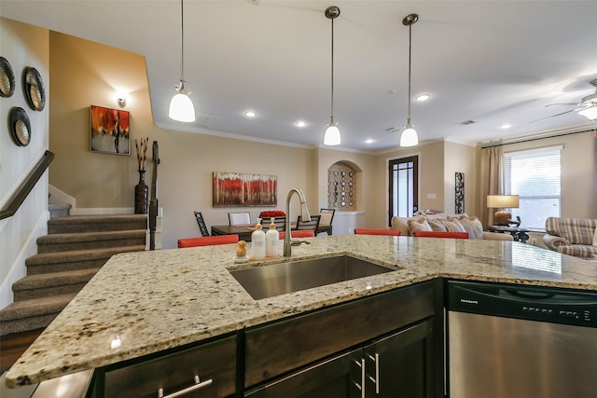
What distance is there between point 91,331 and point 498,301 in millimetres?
1513

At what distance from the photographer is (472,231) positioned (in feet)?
13.5

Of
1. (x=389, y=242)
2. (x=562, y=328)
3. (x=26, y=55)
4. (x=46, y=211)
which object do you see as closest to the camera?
(x=562, y=328)

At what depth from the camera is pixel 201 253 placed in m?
1.48

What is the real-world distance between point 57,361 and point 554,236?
5.88 m

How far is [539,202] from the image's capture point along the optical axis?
484 cm

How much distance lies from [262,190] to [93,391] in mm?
4815

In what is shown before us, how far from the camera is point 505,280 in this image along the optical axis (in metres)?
1.06

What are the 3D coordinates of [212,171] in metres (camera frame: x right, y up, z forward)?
(-1.76, 0.57, 4.78)

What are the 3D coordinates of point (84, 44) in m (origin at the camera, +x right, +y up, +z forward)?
(-3.37, 2.44, 3.70)

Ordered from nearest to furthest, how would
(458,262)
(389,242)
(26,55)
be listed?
(458,262) < (389,242) < (26,55)

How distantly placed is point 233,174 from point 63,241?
2.81 metres

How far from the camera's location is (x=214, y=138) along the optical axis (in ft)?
15.7

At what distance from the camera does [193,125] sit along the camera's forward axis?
174 inches

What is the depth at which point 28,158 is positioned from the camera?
2.44 m

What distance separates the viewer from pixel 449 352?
3.66 ft

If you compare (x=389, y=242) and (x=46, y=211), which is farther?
(x=46, y=211)

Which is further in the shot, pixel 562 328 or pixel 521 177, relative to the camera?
pixel 521 177

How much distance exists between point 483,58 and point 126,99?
510cm

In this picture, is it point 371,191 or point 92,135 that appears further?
point 371,191

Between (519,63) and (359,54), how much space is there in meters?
1.69

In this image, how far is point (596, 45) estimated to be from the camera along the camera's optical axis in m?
2.08

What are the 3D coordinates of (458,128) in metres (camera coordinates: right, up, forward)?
(3.10, 1.38, 4.55)
